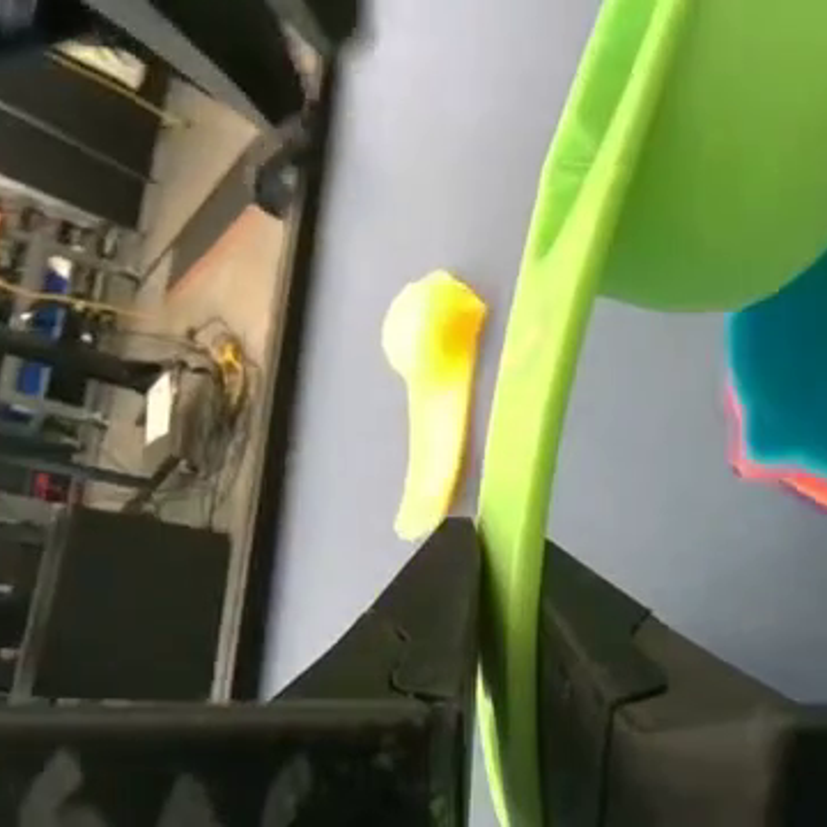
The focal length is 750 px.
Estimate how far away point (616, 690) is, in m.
0.060
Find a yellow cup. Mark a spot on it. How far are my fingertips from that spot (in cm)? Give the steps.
Where the fingertips would meet: pixel (486, 550), depth ≈ 11.0 cm
Yellow cup: pixel (423, 393), depth ≈ 35.0 cm
Ahead = object depth − fingertip depth = 35.0 − 11.0 = 24.0 cm
Right of the fingertips ≈ -0.7 cm
Down from the fingertips ≈ -3.1 cm
Total distance = √(ahead² + right² + down²) = √(24.0² + (-0.7)² + (-3.1)²) = 24.2 cm
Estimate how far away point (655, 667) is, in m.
0.064
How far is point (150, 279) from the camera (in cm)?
501.0
